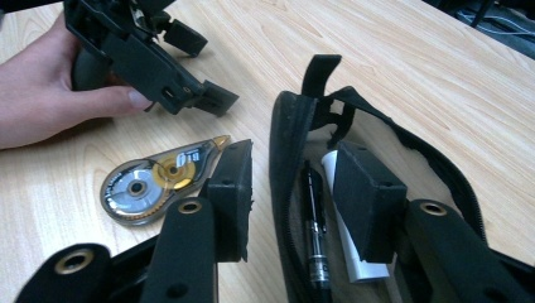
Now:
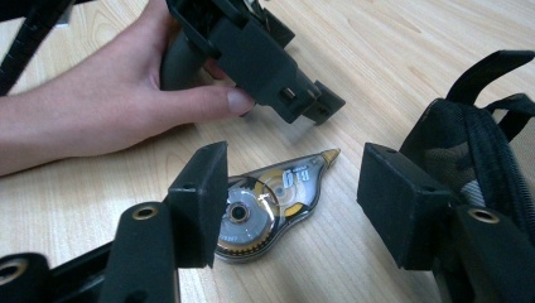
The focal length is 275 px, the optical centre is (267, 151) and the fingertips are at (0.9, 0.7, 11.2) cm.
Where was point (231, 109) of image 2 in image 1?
[133, 105]
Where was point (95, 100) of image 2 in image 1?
[7, 100]
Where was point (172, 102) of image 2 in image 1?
[78, 101]
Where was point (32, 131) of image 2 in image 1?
out of view
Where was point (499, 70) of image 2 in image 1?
[325, 68]
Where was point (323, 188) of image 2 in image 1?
[210, 165]
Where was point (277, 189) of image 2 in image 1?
[170, 168]
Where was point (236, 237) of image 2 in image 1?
[133, 206]
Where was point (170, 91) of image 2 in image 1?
[79, 91]
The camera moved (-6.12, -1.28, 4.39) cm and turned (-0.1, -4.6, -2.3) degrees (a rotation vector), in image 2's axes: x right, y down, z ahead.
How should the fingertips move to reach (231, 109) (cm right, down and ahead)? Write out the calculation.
Match in image 1: (133, 105)
Lens distortion: small
Corrected for the turn = (133, 105) rotated by (0.1, 4.6, 2.3) degrees = (161, 101)
Parallax in x = 161 − 231 = -70 px
Pixels from centre = 161 − 267 = -106 px
Depth = (focal length × move right − pixels from centre × move ahead) ÷ parallax = (275 × (-6.12) − (-106) × 4.39) ÷ (-70) = (-1683 − (-465.34)) ÷ (-70) = -1217.66 ÷ (-70) = 17.4 cm
Right of the camera = (x − centre x) × depth ÷ focal length = (231 − 267) × 17.4 ÷ 275 = -2.3 cm
Down from the camera = (y − centre y) × depth ÷ focal length = (109 − 151) × 17.4 ÷ 275 = -2.7 cm
Offset = (right, down, depth) − fingertips = (-2.3, -2.7, 17.4) − (0.9, 0.7, 11.2) = (-3.2, -3.4, 6.2) cm
Between the fingers? no
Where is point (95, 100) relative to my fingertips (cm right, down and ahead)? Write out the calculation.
Match in image 1: (7, 100)
Lens distortion: small
Corrected for the turn = (7, 100) rotated by (0.1, 4.6, 2.3) degrees = (48, 94)
Parallax in x = 48 − 95 = -47 px
Pixels from centre = 48 − 267 = -219 px
Depth = (focal length × move right − pixels from centre × move ahead) ÷ parallax = (275 × (-6.12) − (-219) × 4.39) ÷ (-47) = (-1683 − (-961.41)) ÷ (-47) = -721.59 ÷ (-47) = 15.4 cm
Right of the camera = (x − centre x) × depth ÷ focal length = (95 − 267) × 15.4 ÷ 275 = -9.6 cm
Down from the camera = (y − centre y) × depth ÷ focal length = (100 − 151) × 15.4 ÷ 275 = -2.9 cm
Offset = (right, down, depth) − fingertips = (-9.6, -2.9, 15.4) − (0.9, 0.7, 11.2) = (-10.5, -3.6, 4.2) cm
Between the fingers? no
